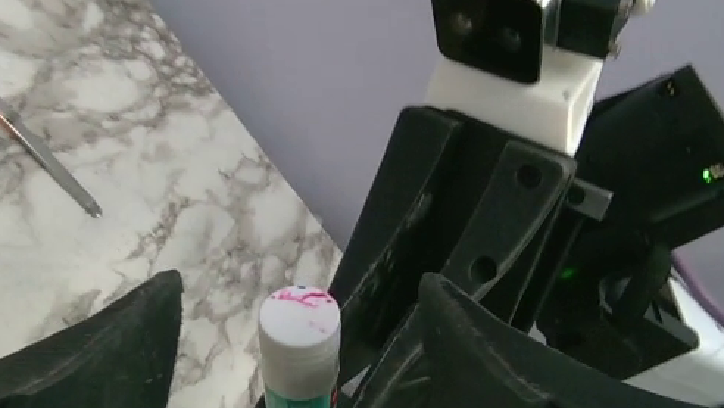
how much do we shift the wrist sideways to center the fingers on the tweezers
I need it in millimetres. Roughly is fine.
Roughly 218 mm to the left.
